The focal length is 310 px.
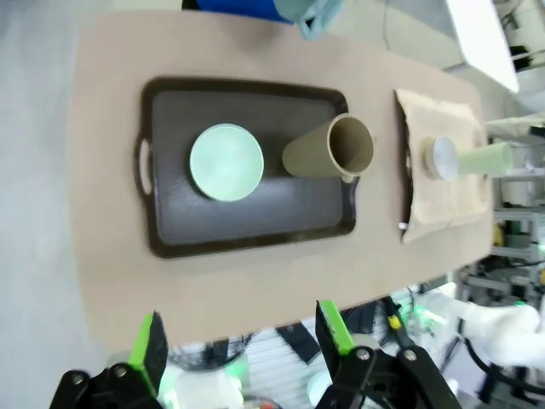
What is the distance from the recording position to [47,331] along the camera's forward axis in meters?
1.09

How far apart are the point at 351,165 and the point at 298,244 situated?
0.616 feet

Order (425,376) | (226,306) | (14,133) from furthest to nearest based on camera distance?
(14,133) > (226,306) > (425,376)

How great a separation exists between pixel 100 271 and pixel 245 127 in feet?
1.13

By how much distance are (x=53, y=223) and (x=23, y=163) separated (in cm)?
31.0

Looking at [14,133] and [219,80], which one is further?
[14,133]

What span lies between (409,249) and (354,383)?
69.6 cm

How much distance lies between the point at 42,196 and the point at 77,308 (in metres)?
0.52

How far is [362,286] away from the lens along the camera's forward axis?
0.64m

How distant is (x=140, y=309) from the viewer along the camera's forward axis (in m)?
0.47

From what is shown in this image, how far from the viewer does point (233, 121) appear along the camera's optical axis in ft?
1.70

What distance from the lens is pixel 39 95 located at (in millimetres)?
1069

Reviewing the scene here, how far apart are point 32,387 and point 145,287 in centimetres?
134.8

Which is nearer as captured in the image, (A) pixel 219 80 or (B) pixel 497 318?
(A) pixel 219 80

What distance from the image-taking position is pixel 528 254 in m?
1.61

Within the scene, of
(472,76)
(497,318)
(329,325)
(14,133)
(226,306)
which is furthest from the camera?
(472,76)

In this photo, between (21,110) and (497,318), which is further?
(21,110)

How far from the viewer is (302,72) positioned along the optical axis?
0.57 meters

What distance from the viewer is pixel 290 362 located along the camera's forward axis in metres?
0.73

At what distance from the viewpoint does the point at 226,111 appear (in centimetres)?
51.2

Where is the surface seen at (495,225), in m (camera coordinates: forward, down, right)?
(1.976, 0.118, 1.816)

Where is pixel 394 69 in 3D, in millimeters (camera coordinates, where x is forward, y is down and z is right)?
(677, -354, 324)

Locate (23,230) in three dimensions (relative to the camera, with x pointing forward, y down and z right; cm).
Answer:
(106.2, 8.8, -106.3)
